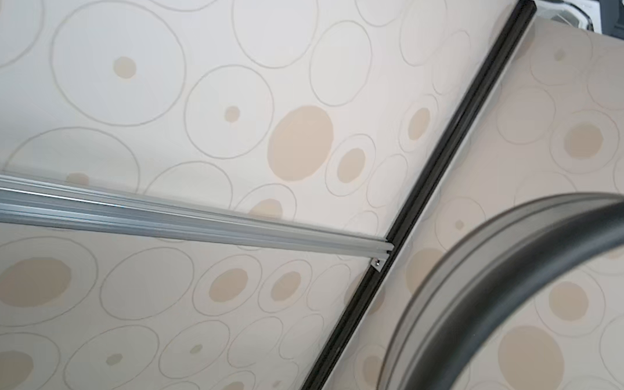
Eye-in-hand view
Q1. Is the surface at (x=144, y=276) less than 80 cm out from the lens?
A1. yep

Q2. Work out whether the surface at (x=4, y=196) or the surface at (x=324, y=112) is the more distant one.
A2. the surface at (x=324, y=112)

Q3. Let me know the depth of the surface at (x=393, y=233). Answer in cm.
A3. 77.3 cm

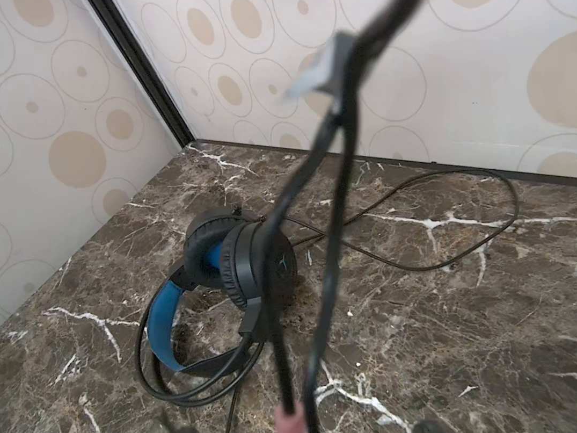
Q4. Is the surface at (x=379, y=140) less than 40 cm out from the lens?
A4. nope

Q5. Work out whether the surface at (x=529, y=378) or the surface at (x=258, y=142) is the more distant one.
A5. the surface at (x=258, y=142)

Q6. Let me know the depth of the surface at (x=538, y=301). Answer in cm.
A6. 33.1 cm

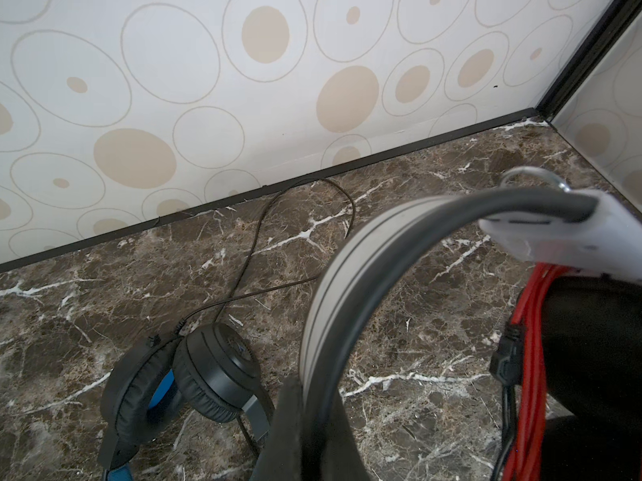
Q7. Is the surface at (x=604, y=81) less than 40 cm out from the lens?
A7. nope

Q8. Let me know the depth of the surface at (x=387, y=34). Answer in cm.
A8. 36.7 cm

